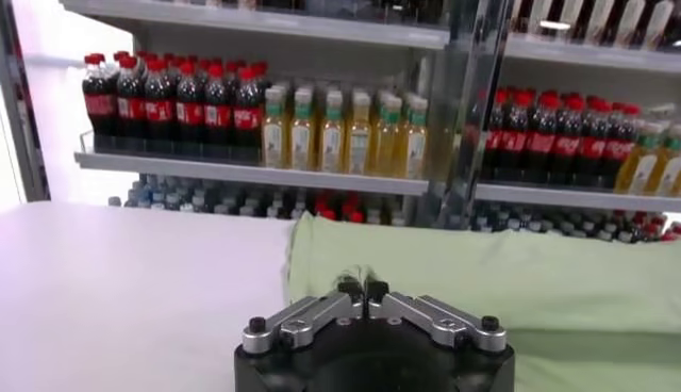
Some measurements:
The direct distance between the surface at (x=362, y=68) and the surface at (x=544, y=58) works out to 54.3 centimeters.
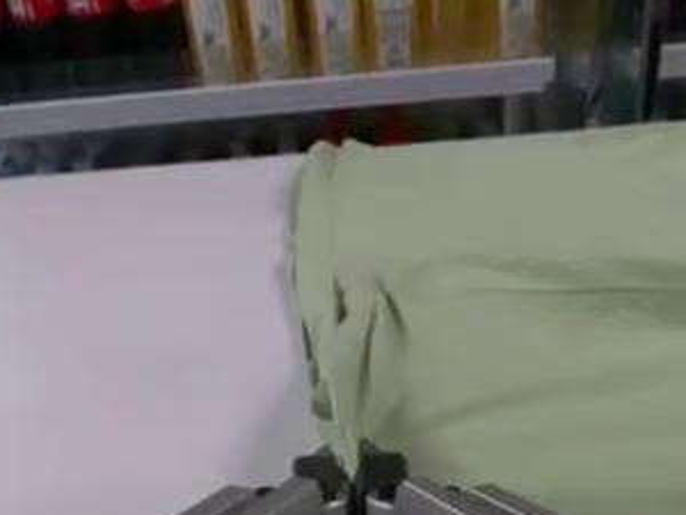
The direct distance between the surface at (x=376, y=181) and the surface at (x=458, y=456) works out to 20.1 centimeters.
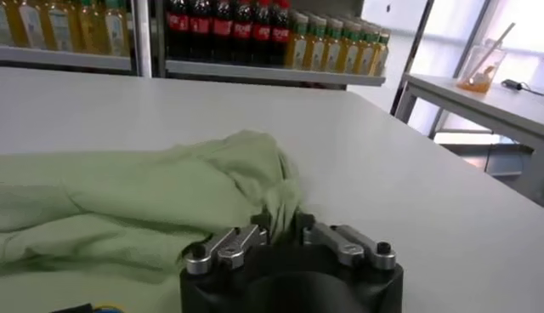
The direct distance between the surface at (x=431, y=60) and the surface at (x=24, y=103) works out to 228.8 centimeters.
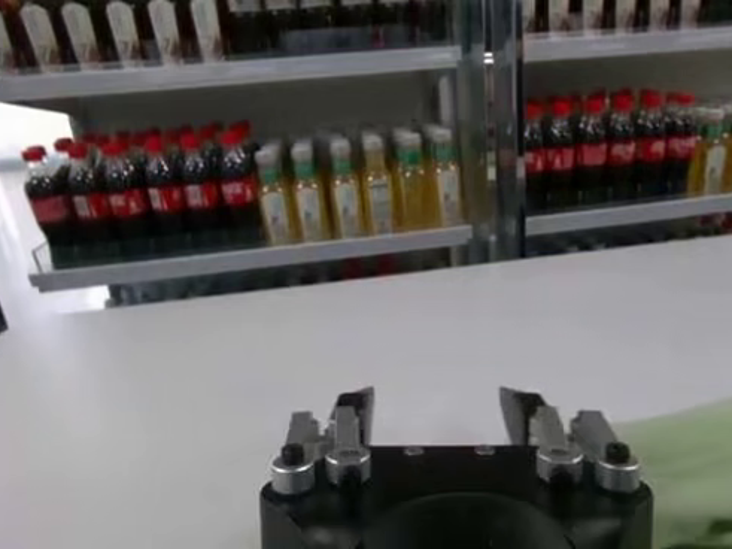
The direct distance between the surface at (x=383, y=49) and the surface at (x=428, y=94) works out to 38.3 centimeters.
